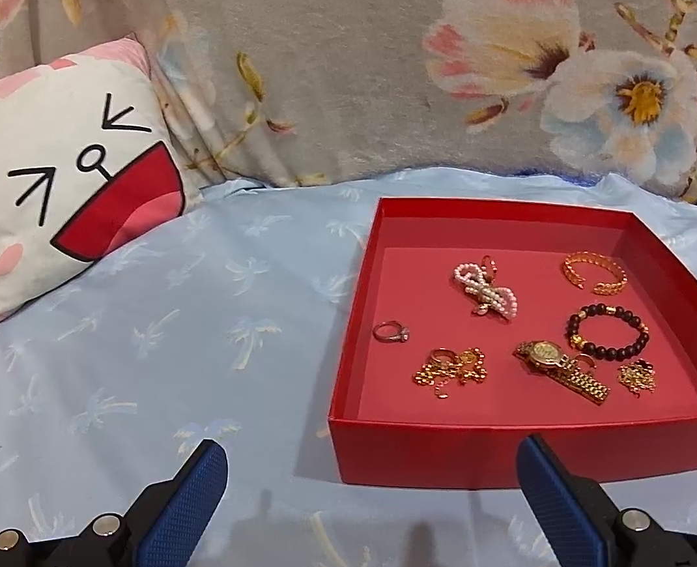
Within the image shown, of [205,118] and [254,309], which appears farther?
[205,118]

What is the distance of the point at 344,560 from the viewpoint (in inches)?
5.34

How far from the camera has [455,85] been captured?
41.6cm

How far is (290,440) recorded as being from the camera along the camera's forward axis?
0.638ft

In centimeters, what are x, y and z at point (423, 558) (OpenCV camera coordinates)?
(3.0, 11.1, 13.3)

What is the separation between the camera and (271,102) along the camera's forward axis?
18.79 inches

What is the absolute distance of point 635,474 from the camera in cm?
14.2

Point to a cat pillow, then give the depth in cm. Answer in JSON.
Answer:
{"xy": [48, 178], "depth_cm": 34.5}

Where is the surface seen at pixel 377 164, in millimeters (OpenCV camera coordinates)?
(37, -157, 511)

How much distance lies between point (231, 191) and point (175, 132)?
14.2cm

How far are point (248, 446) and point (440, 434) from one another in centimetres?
10.6

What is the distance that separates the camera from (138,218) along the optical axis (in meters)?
0.43

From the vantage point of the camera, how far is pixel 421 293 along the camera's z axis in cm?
30.0

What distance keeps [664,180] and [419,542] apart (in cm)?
53.5

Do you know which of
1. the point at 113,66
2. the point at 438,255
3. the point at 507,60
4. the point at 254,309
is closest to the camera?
the point at 254,309

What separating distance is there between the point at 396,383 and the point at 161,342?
178mm

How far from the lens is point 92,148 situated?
38.0 centimetres

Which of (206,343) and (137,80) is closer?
(206,343)

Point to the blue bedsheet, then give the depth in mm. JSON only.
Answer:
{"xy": [172, 360], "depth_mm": 258}
